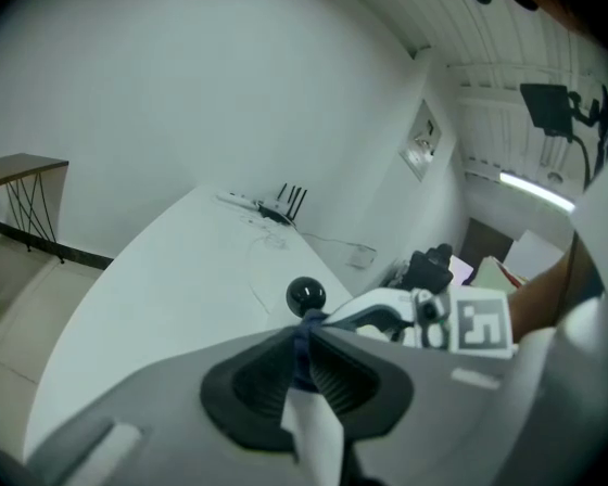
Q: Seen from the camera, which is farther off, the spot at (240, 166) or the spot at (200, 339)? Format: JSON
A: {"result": "spot at (240, 166)"}
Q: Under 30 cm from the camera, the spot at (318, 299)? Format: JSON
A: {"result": true}
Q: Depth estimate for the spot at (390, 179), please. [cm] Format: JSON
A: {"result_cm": 116.4}
